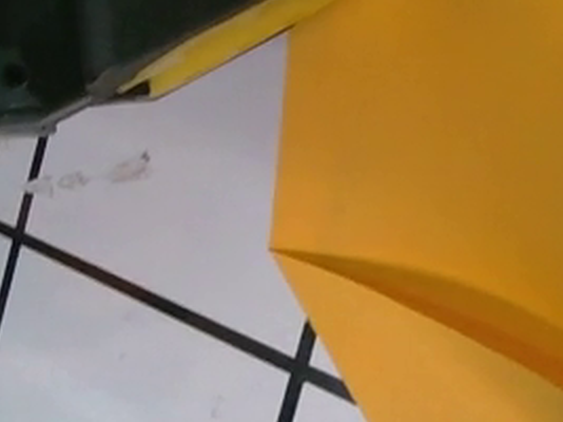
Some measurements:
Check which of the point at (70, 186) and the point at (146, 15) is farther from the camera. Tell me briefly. The point at (70, 186), by depth.
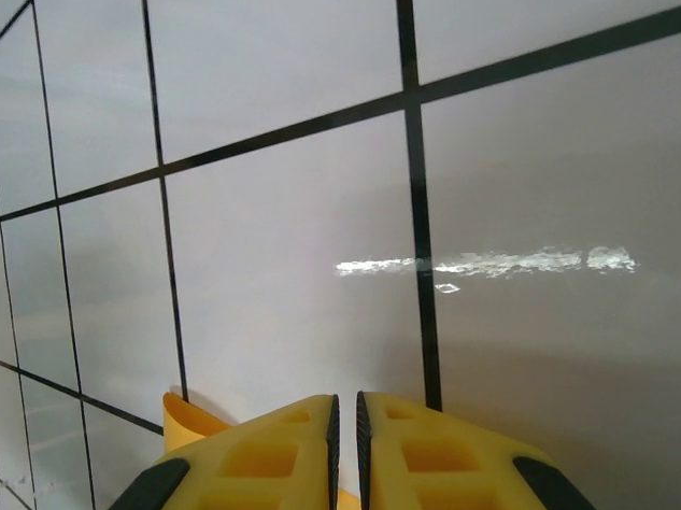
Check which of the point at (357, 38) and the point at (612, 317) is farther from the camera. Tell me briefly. The point at (357, 38), by depth.
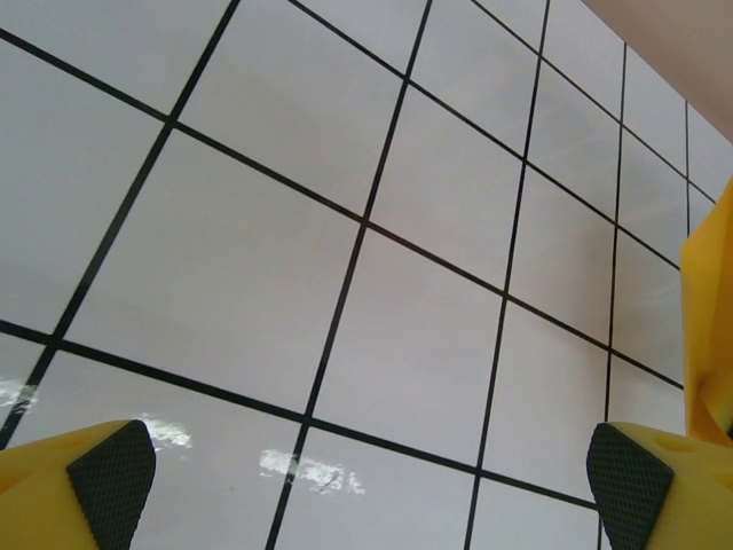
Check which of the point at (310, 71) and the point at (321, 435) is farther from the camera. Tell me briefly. The point at (310, 71), by depth.
